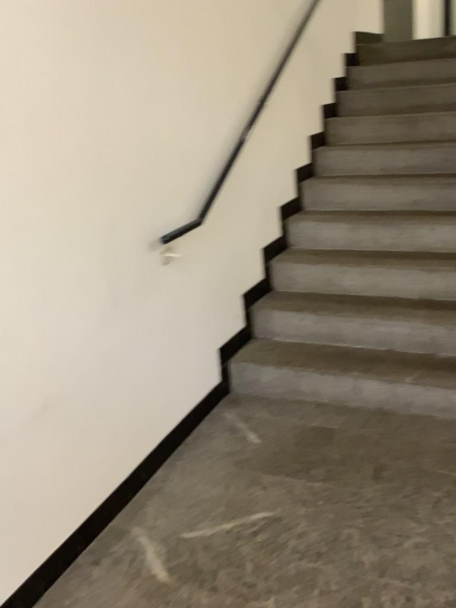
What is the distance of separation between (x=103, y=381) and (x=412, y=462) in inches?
46.3

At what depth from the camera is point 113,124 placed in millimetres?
2271

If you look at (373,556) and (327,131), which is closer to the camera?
(373,556)

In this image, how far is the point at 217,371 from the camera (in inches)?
125

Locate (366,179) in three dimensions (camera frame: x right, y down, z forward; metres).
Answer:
(0.84, -0.75, 4.09)

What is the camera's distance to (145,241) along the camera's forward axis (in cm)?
252

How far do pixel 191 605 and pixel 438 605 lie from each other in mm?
680

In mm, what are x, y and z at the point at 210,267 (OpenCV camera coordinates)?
(-77, -162, 3042)

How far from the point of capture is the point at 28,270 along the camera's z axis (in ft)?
6.38

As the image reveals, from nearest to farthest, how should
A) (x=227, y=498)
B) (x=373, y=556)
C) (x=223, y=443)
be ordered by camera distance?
(x=373, y=556) < (x=227, y=498) < (x=223, y=443)

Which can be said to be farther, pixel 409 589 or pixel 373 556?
pixel 373 556

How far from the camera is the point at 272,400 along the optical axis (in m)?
3.12

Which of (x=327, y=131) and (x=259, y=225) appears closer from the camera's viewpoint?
(x=259, y=225)

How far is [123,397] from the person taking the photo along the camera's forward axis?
96.3 inches

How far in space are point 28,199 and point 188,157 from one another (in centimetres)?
98

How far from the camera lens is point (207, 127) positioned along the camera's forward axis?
2916 millimetres

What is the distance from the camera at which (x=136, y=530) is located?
7.61 ft

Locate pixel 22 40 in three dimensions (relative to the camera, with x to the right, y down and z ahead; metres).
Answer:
(-0.56, -0.72, 1.85)

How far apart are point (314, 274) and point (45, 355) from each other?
184 centimetres

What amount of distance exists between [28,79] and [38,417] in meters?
0.96

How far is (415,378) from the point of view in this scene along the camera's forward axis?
2.98 meters

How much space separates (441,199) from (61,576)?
2.74 meters

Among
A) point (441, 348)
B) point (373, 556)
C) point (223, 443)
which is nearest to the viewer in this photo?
point (373, 556)
